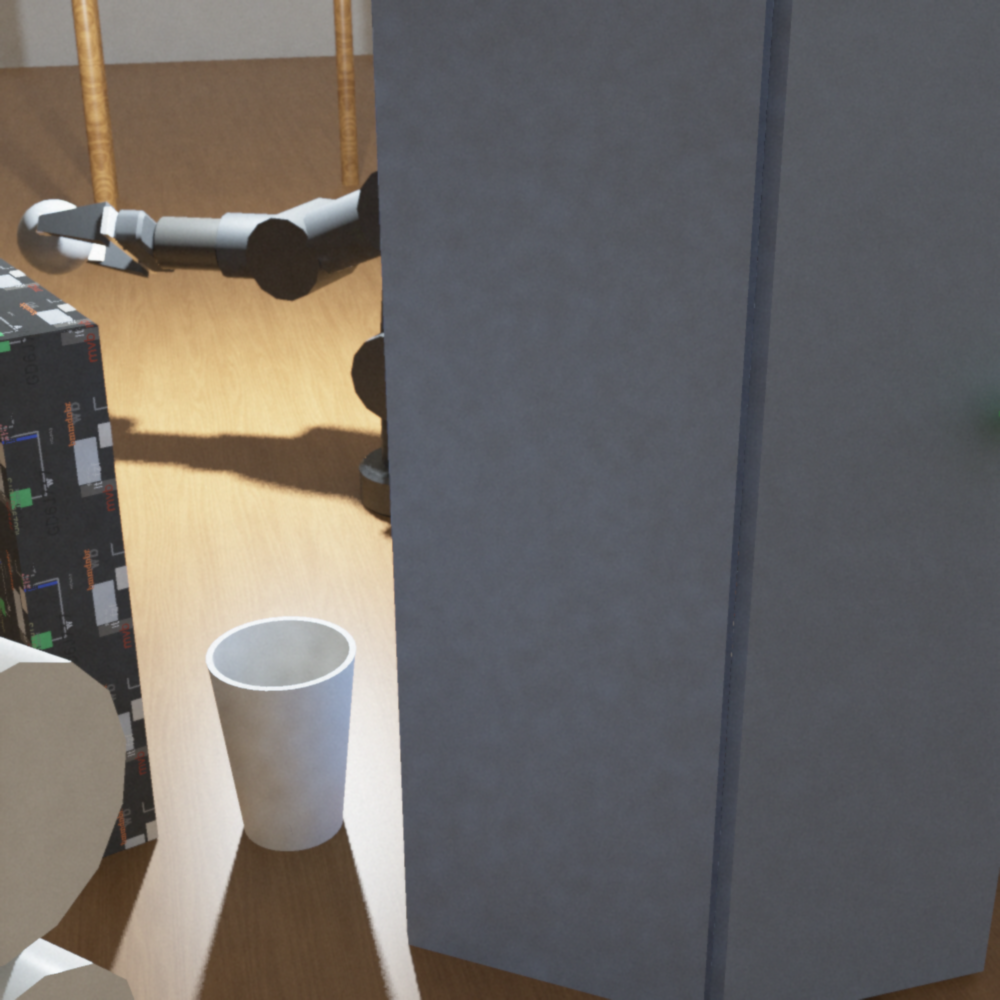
- Depth of point (185,227) from the viewer?
(A) 1.9 feet (B) 4.2 feet
- (B)
- Out of the cup at (286,726) and point (321,203), which is closer in?
(A) the cup at (286,726) (B) point (321,203)
- (A)
- Please compare point (323,810) and point (835,326) and say which is nearer to the camera.
(A) point (835,326) (B) point (323,810)
- (A)
